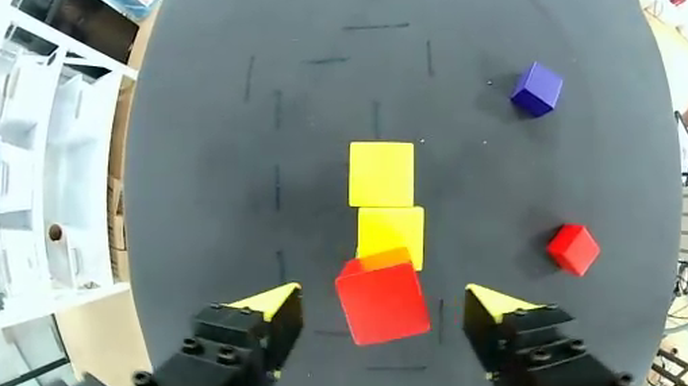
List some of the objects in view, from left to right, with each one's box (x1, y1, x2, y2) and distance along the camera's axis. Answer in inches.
- red cube: [335, 260, 430, 346]; 3.9 in
- yellow cube: [349, 142, 415, 208]; 5.1 in
- yellow cube: [357, 206, 424, 271]; 5.1 in
- purple cube: [510, 62, 564, 117]; 7.3 in
- red cube: [547, 224, 600, 277]; 7.1 in

